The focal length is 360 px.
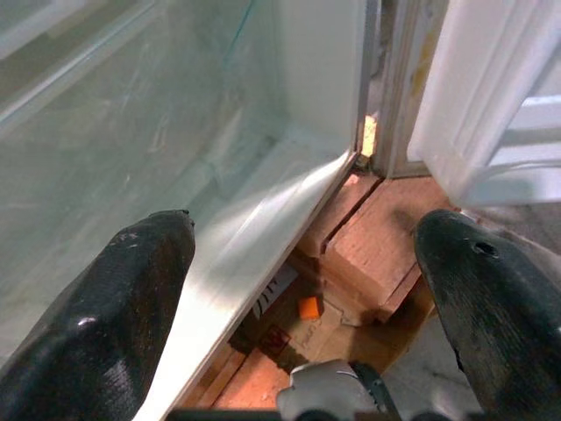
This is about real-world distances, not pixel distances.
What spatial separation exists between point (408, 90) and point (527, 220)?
19.15 inches

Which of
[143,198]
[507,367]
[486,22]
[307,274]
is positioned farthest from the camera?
[307,274]

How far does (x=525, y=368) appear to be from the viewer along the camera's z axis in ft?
0.199

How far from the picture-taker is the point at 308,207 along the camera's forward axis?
385 mm

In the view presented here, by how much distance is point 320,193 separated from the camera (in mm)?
393

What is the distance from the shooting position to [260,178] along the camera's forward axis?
40.2cm

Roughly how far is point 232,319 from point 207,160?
155 millimetres

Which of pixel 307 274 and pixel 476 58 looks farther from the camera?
pixel 307 274

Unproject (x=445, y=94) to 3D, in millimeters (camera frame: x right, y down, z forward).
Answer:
(133, -98, 291)

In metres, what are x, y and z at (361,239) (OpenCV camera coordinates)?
(0.090, 0.031, 0.421)

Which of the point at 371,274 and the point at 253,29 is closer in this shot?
the point at 253,29

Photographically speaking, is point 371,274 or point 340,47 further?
point 371,274

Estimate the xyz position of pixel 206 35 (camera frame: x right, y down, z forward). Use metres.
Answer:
(-0.061, -0.136, 0.268)

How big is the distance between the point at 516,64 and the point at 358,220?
250mm

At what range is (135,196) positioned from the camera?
294 millimetres

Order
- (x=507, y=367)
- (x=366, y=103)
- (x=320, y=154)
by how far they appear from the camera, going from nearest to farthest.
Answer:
(x=507, y=367) → (x=366, y=103) → (x=320, y=154)

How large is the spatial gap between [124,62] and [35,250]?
0.467 ft

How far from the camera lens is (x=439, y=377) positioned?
0.532 metres

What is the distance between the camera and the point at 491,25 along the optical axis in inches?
8.64

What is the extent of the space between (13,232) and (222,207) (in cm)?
19.4

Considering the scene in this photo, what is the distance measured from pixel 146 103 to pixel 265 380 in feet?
1.216

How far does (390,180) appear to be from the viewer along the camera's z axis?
44.3cm

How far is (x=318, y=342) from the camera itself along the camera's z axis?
1.791ft
